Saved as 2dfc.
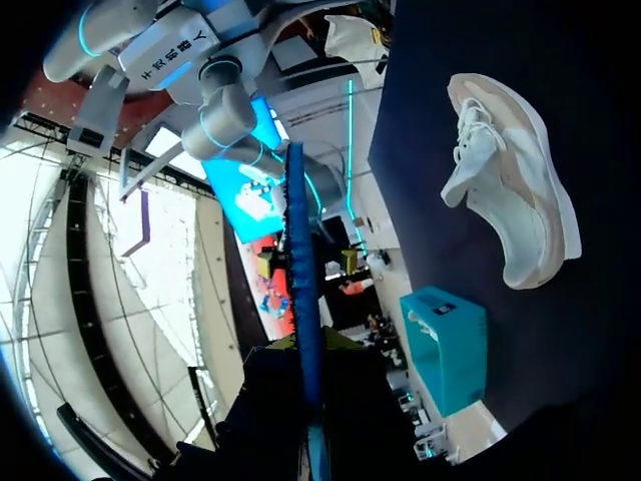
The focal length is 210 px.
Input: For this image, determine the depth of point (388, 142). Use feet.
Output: 2
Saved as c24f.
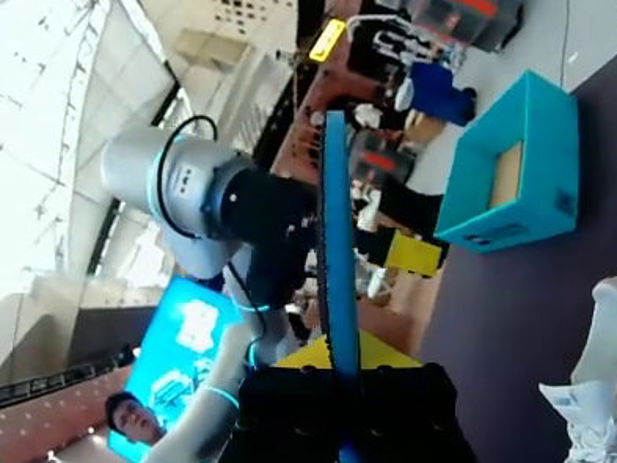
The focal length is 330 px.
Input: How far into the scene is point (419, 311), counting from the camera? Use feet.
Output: 10
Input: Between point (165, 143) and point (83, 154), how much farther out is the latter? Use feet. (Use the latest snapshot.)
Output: 14
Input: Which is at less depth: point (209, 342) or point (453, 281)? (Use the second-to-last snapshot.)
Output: point (453, 281)
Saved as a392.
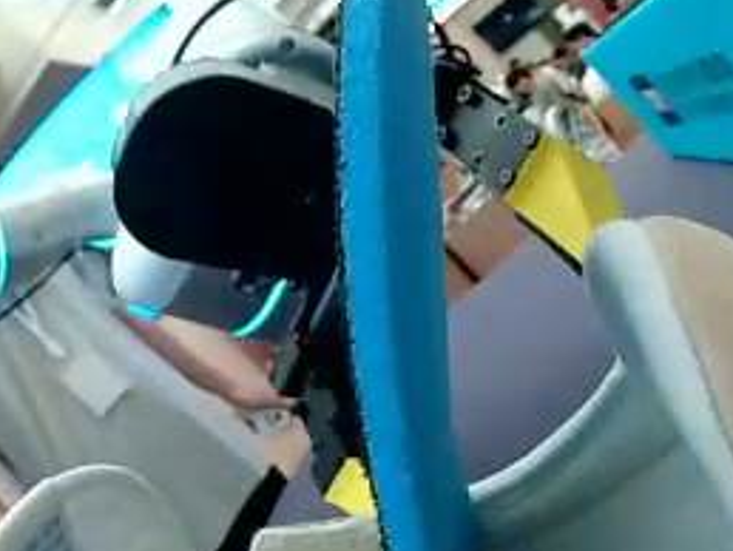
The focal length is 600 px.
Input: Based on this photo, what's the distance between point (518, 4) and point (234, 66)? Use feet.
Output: 24
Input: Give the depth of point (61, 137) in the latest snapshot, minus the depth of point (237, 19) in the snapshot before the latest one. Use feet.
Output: -14
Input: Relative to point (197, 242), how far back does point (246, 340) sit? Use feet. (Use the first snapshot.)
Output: 4
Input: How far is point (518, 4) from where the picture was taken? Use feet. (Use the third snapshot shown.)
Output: 21
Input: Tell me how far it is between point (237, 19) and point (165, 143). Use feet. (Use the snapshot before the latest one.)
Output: 23
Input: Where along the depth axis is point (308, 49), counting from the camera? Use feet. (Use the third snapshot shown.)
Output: 1
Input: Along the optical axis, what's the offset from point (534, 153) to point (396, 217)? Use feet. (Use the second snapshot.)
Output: 5
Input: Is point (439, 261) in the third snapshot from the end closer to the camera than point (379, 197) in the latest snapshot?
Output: no
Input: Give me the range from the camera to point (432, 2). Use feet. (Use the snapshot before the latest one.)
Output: 8
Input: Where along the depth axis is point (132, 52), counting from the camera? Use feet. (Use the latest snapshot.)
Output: 5
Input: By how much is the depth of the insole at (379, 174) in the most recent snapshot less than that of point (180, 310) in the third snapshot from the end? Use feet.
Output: 14
